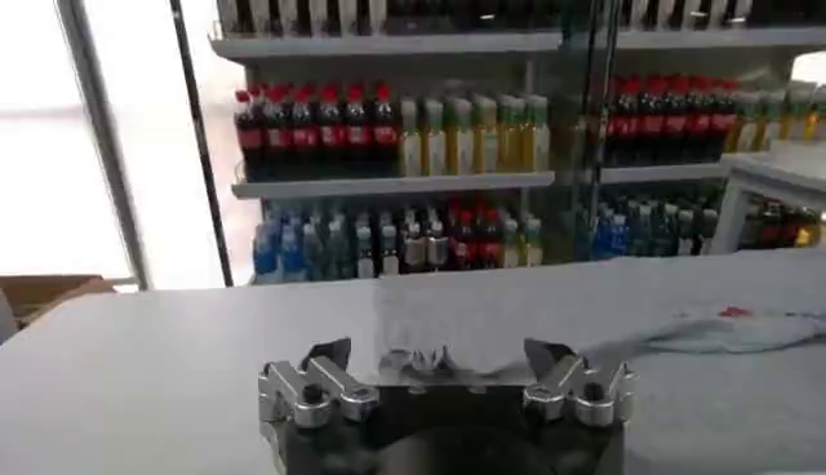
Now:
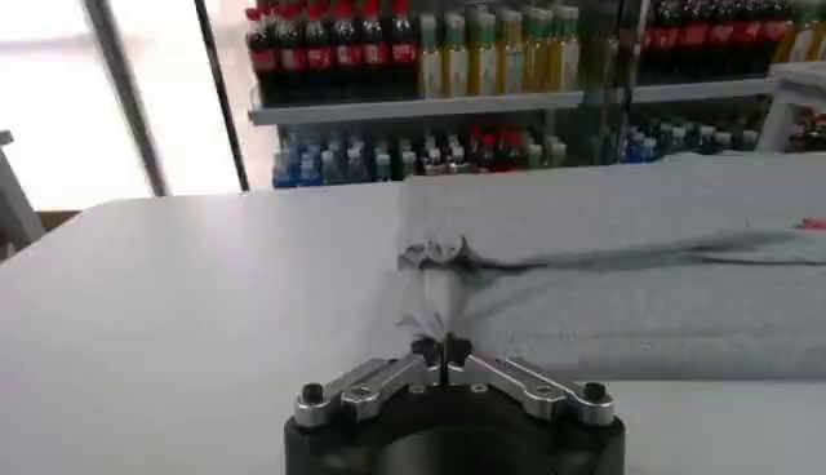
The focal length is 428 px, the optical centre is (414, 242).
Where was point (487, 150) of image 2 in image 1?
[465, 225]
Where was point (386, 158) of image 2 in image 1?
[367, 231]
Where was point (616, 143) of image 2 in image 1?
[588, 219]
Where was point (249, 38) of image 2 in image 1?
[238, 117]
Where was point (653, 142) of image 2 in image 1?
[622, 219]
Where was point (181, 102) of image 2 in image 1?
[165, 171]
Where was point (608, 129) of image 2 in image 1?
[580, 206]
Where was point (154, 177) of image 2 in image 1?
[131, 244]
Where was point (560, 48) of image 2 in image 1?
[532, 133]
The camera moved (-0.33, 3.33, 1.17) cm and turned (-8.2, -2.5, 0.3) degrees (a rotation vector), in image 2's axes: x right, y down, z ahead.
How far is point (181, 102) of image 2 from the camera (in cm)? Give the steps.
Match in image 1: (165, 171)
Lens distortion: small
Corrected for the turn = (165, 171) rotated by (8.2, 2.5, -0.3) degrees = (181, 110)
Disparity in y = 110 - 102 = 8 px, too small to triangulate
Estimated depth ~ 169.2 cm
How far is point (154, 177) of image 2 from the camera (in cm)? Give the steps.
Match in image 1: (131, 244)
Lens distortion: small
Corrected for the turn = (131, 244) rotated by (8.2, 2.5, -0.3) degrees = (155, 185)
Disparity in y = 185 - 177 = 8 px, too small to triangulate
Estimated depth ~ 179.5 cm
